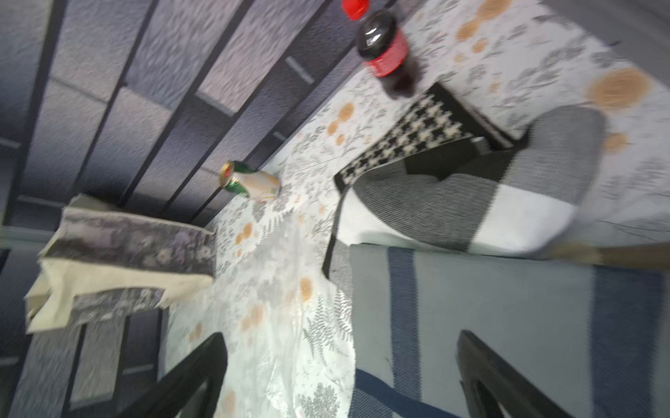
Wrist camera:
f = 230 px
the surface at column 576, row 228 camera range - 24 cm.
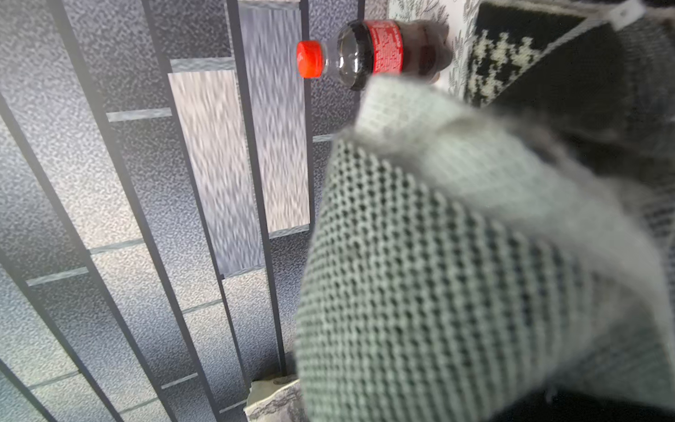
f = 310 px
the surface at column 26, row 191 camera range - 42 cm.
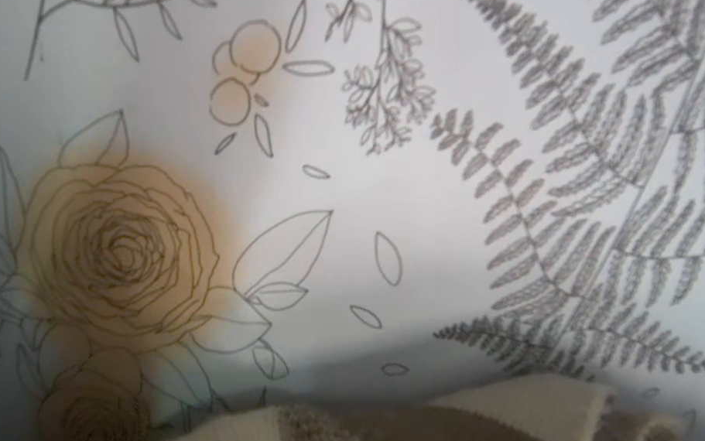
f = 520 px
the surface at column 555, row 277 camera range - 13 cm.
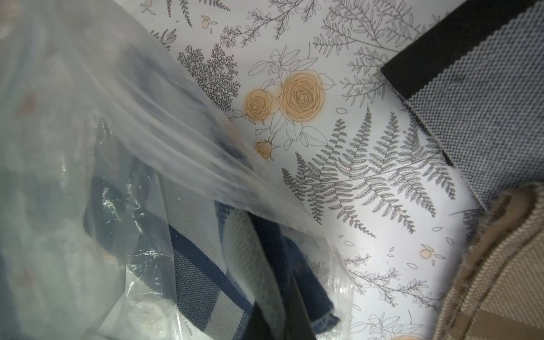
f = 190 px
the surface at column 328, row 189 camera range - 17 cm.
